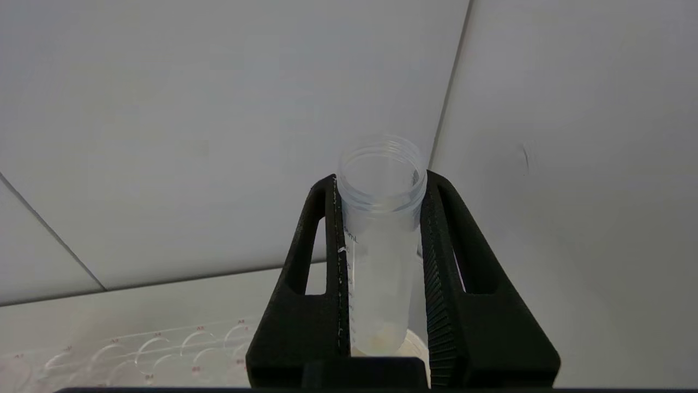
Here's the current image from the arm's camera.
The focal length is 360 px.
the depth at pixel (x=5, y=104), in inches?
10 inches
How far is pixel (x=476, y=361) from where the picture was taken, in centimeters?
9 centimeters
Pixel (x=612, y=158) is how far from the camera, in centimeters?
18 centimeters
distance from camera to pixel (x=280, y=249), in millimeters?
447 millimeters
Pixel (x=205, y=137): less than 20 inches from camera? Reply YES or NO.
YES
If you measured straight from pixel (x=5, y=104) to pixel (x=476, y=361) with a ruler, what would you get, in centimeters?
35 centimeters
